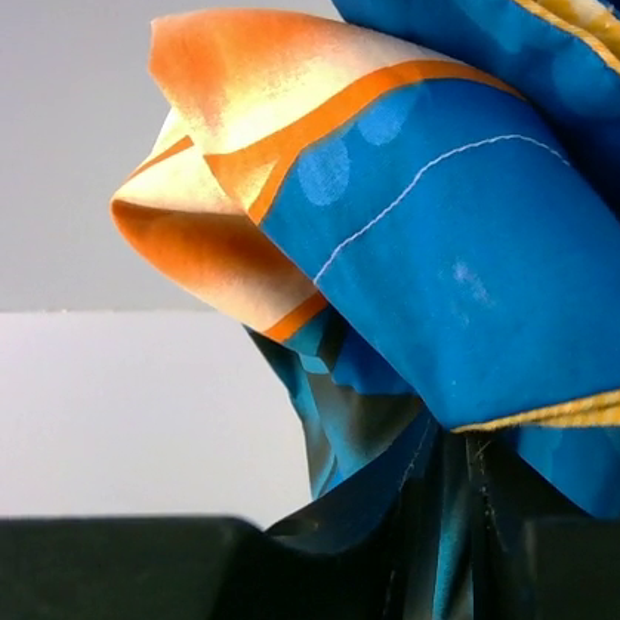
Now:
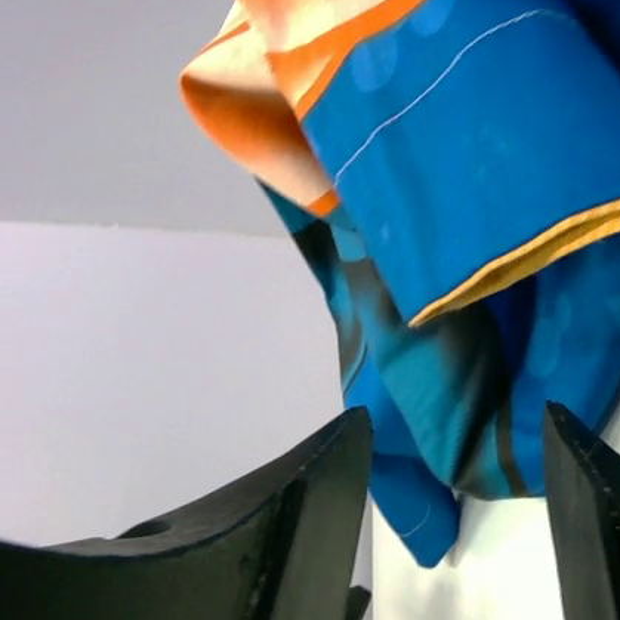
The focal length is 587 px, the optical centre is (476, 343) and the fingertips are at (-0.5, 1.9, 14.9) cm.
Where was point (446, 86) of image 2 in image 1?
[409, 207]
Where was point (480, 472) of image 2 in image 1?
[470, 611]
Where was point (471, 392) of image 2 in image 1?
[457, 522]
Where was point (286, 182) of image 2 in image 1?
[236, 308]
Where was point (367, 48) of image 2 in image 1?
[314, 154]
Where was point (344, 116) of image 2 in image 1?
[301, 227]
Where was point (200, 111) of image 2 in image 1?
[135, 236]
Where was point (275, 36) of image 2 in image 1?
[212, 137]
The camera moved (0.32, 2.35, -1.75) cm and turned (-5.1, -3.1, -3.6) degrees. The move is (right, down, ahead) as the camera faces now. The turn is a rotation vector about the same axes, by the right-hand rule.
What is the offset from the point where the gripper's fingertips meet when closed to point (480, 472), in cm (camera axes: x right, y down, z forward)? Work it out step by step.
Same point in image 1: (470, 611)
Lens distortion: small
With the camera's turn undone = (470, 611) rotated by (5.1, 3.1, 3.6) degrees = (487, 550)
Shift in y = 550 - 472 = 78 px
Pixels from centre = 550 - 343 = 207 px
Depth = (focal length * move down - pixels from centre * move ahead) / shift = (587 * 2.35 - 207 * (-1.75)) / 78 = (1379.45 - (-362.25)) / 78 = 1741.7 / 78 = 22.3 cm
Right of the camera = (x - centre x) * depth / focal length = (480 - 476) * 22.3 / 587 = 0.2 cm
Down from the camera = (y - centre y) * depth / focal length = (472 - 343) * 22.3 / 587 = 4.9 cm
Offset = (right, down, depth) - fingertips = (0.2, 4.9, 22.3) - (-0.5, 1.9, 14.9) = (0.7, 3.0, 7.4) cm
Would the fingertips close on that exact spot? no
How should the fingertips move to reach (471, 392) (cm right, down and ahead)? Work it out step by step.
Same point in image 1: (457, 522)
Lens distortion: small
With the camera's turn undone = (457, 522) rotated by (5.1, 3.1, 3.6) degrees = (480, 466)
Shift in y = 466 - 392 = 74 px
Pixels from centre = 466 - 343 = 123 px
Depth = (focal length * move down - pixels from centre * move ahead) / shift = (587 * 2.35 - 123 * (-1.75)) / 74 = (1379.45 - (-215.25)) / 74 = 1594.7 / 74 = 21.6 cm
Right of the camera = (x - centre x) * depth / focal length = (471 - 476) * 21.6 / 587 = -0.2 cm
Down from the camera = (y - centre y) * depth / focal length = (392 - 343) * 21.6 / 587 = 1.8 cm
Offset = (right, down, depth) - fingertips = (-0.2, 1.8, 21.6) - (-0.5, 1.9, 14.9) = (0.3, -0.1, 6.7) cm
Would the fingertips close on that exact spot? no
